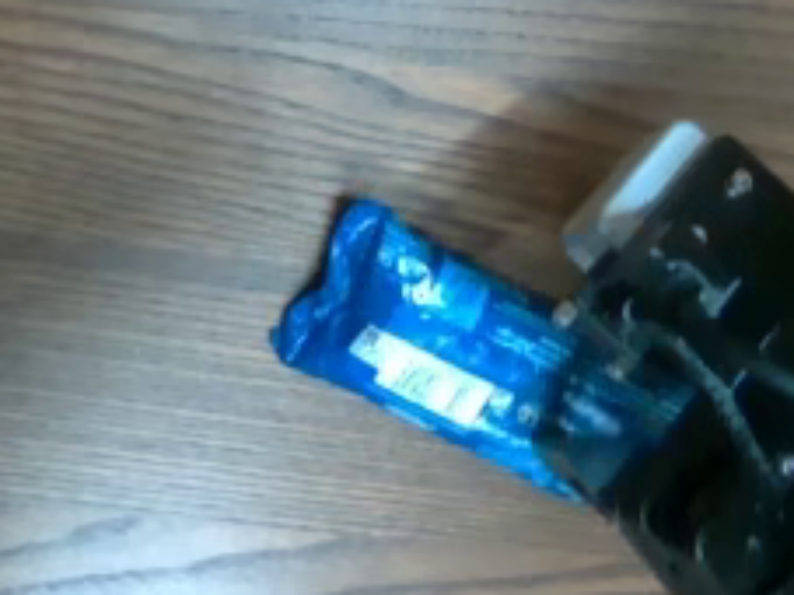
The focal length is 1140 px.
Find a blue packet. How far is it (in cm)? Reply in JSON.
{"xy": [414, 327], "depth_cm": 36.0}
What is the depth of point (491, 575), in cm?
40.1
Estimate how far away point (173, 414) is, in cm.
37.3
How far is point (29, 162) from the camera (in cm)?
35.3
